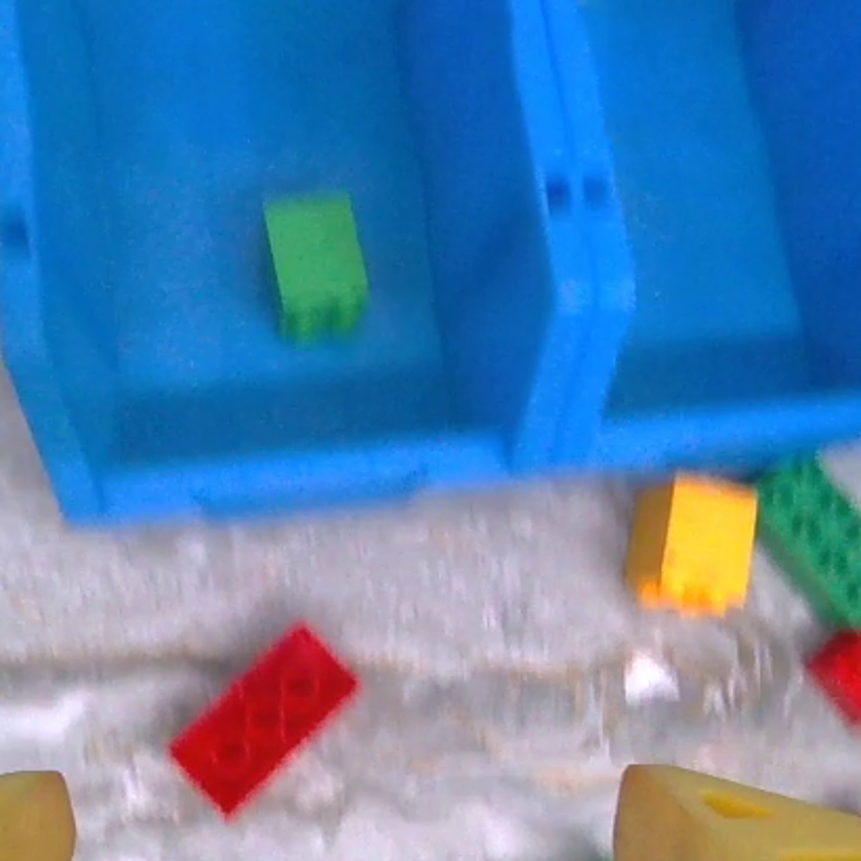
If I drag the orange brick at pixel (691, 540) straight toward the red brick at pixel (263, 717), which way does it move in the image, left or right?
left

Picture this frame reflected across its vertical center line. On which side of the single green brick at pixel (316, 263), right or left, does the orange brick at pixel (691, 540) land?
left

Which side of the photo, bottom or top, should a crop start from so that the orange brick at pixel (691, 540) disappears before the red brick at pixel (263, 717)?
top

